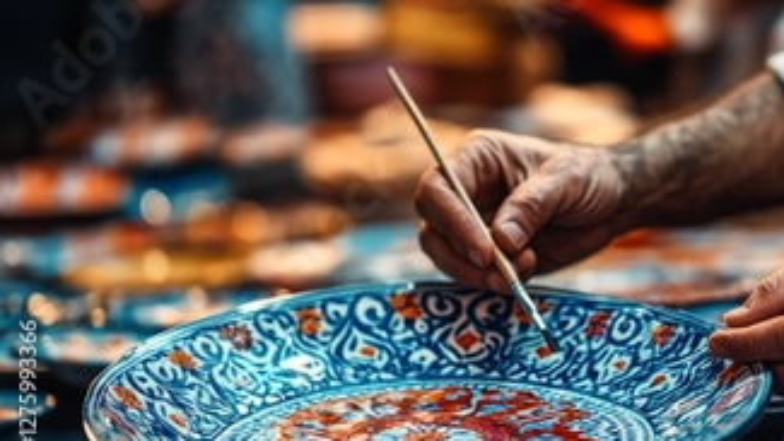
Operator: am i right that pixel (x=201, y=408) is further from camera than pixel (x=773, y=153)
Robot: no
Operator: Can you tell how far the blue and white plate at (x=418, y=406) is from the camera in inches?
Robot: 43.7 inches
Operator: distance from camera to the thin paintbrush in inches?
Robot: 48.4 inches
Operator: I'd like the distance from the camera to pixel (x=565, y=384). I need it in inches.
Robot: 45.0 inches
